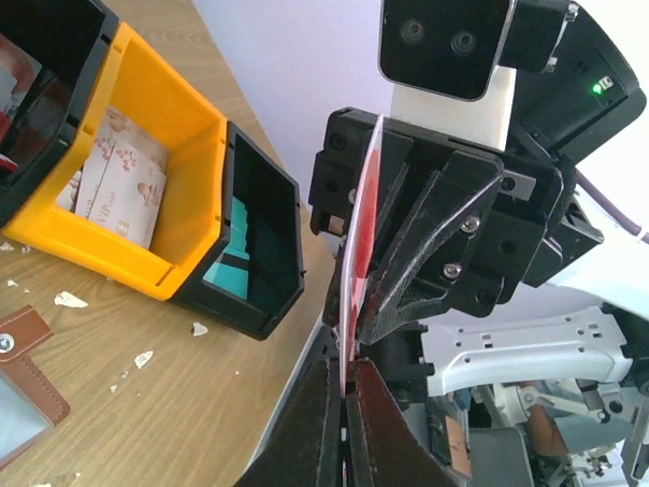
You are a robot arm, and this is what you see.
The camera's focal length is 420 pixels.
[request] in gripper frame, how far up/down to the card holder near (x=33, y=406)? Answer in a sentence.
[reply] Go 96 mm down.
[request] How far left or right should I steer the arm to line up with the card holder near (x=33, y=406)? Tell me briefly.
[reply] Close to 154 mm left.
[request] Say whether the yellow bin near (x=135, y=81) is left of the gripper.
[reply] yep
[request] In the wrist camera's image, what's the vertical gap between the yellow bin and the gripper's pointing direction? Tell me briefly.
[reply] About 36 mm up.
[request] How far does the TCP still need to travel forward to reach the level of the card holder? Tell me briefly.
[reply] The card holder: 79 mm.
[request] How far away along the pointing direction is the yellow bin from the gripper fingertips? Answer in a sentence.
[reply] I'd say 306 mm.
